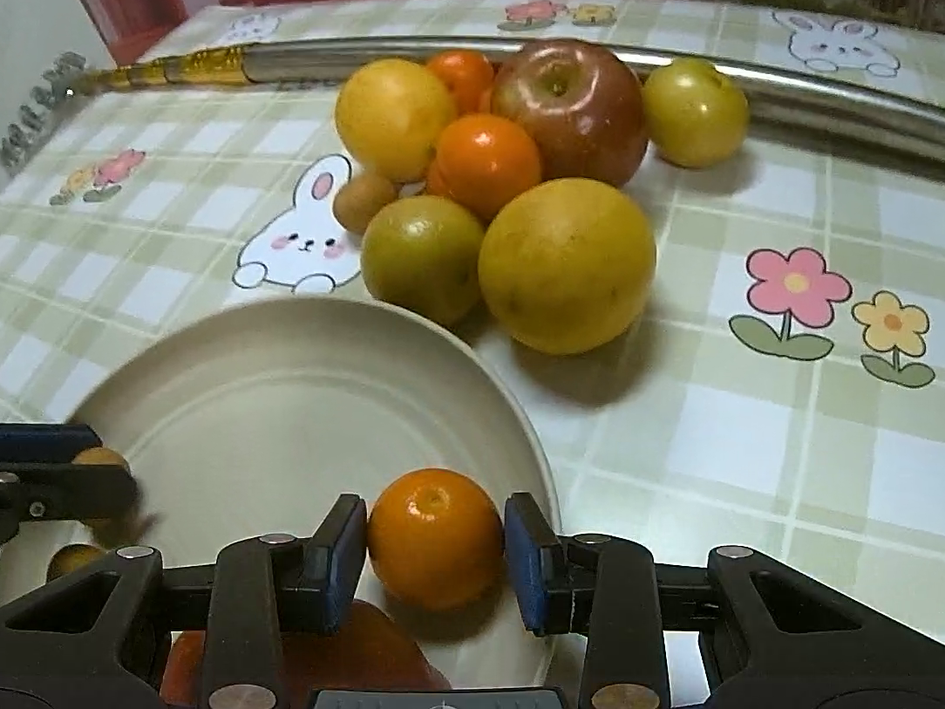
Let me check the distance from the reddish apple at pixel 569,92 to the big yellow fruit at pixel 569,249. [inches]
3.2 inches.
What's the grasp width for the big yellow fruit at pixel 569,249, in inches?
2.2 inches.
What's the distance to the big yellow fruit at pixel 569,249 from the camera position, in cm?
18.5 centimetres.
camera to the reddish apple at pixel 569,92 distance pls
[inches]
8.9 inches.
